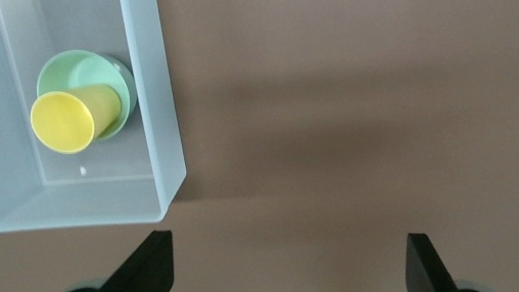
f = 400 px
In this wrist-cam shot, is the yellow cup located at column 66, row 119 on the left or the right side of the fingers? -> Left.
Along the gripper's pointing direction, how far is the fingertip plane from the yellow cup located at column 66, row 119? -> Approx. 30.5 centimeters.
